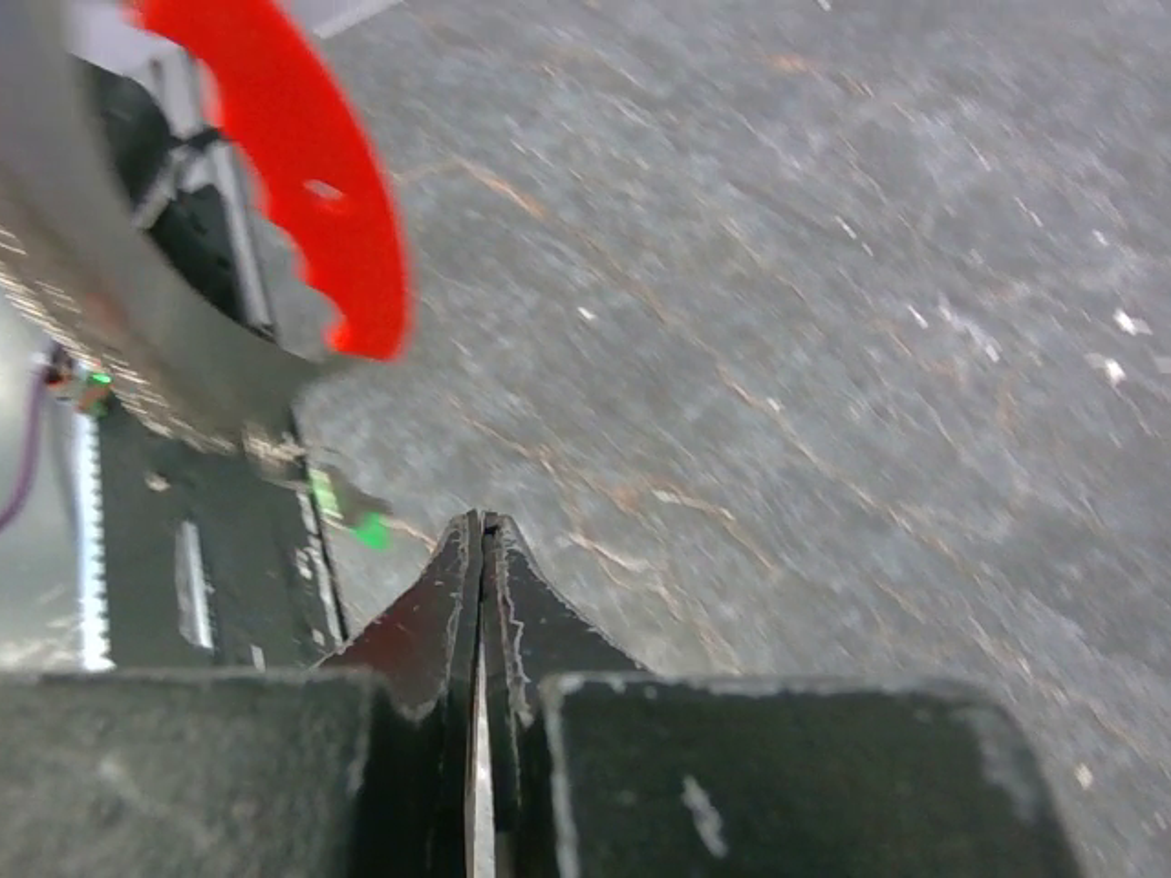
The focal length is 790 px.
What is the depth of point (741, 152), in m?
0.425
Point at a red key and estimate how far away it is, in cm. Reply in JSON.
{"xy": [308, 169], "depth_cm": 17.2}
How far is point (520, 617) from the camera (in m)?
0.094
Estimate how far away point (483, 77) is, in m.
0.523
